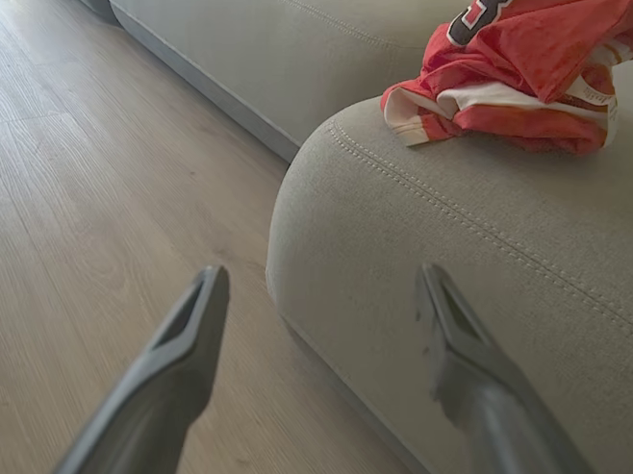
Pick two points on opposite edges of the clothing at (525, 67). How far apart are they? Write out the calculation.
Actual size ≈ 15.5 cm
Edges: (460, 13), (611, 138)
Size in the image = √((611 - 460)² + (138 - 13)²) = 196 px
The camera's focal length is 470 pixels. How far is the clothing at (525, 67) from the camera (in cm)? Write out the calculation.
Depth = focal length × actual size / size in the image = 470 × 15.5 / 196 = 37.2 cm
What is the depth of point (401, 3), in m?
0.781
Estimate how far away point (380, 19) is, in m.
0.732
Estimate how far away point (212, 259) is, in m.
0.751
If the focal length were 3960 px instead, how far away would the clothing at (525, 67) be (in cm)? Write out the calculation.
Depth = focal length × actual size / size in the image = 3960 × 15.5 / 196 = 313.2 cm
